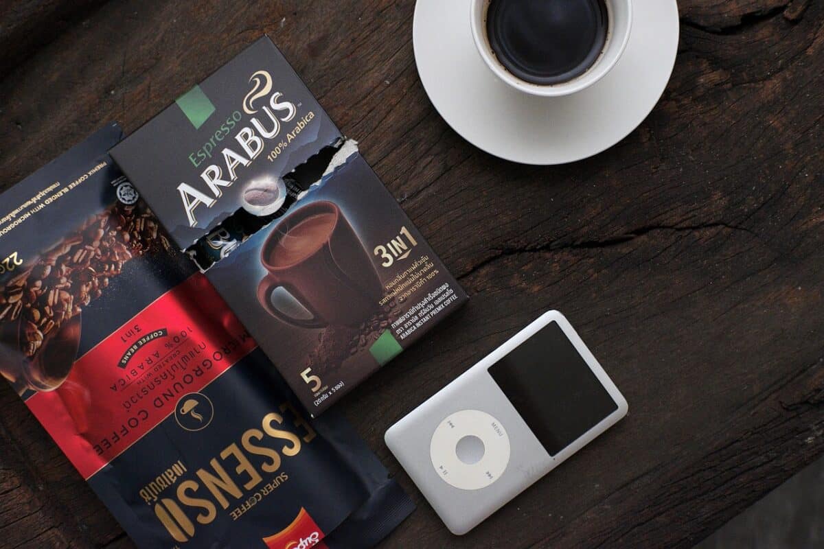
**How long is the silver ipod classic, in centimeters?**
About 10.3 centimetres.

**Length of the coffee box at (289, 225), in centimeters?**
About 15.3 centimetres.

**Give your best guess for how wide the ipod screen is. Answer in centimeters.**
About 5.1 centimetres.

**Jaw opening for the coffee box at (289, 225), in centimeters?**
About 8.9 centimetres.

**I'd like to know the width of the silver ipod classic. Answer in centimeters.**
About 6.1 centimetres.

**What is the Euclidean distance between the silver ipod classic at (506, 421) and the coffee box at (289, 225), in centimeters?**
About 13.8 centimetres.

